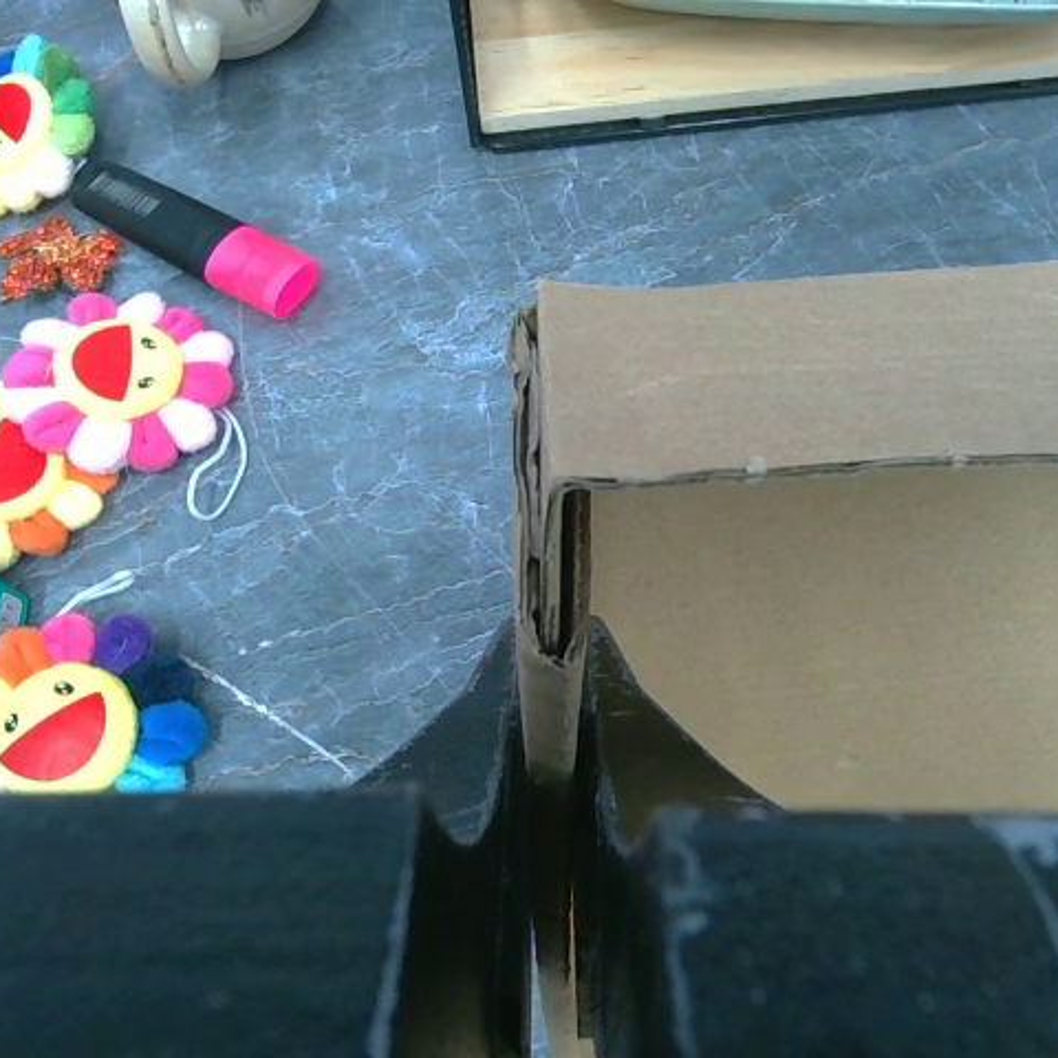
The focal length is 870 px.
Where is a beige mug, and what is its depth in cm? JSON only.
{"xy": [181, 38], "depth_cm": 30.0}
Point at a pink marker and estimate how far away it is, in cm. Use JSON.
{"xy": [199, 241], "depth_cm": 30.8}
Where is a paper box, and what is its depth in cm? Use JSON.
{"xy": [911, 530], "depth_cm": 17.6}
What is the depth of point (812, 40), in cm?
33.5
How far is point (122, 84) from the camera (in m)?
0.361
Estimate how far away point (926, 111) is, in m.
0.341
